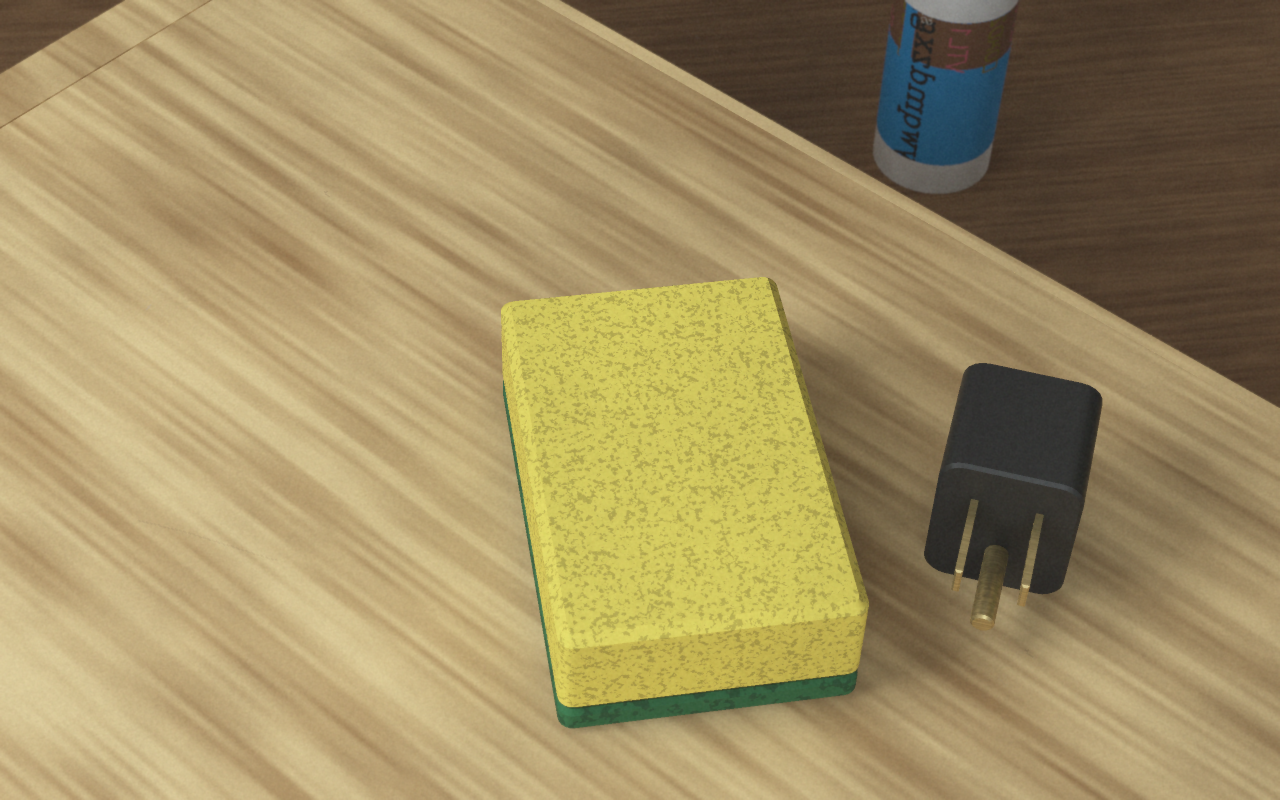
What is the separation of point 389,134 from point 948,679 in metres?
0.20

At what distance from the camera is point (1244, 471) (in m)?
0.48

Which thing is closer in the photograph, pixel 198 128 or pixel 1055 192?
pixel 198 128

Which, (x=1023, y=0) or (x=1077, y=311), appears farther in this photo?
(x=1023, y=0)

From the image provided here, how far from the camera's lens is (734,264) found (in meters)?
0.52

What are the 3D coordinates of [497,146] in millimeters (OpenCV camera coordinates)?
(-34, -61, 542)

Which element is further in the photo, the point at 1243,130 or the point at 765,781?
the point at 1243,130

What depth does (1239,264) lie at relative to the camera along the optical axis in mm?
886

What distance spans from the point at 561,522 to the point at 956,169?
507 millimetres

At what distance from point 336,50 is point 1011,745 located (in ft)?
0.82

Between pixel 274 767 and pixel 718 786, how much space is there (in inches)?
3.27

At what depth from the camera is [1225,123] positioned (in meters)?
0.94

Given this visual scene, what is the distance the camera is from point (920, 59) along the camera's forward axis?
2.832 ft

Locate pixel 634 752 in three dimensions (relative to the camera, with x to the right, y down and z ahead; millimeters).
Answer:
(-1, 67, 427)

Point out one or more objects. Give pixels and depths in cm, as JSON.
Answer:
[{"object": "sponge", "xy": [677, 504], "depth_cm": 43.1}]

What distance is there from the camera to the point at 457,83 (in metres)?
0.56

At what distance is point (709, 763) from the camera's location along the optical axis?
1.397 feet

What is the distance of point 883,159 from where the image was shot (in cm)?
91.2
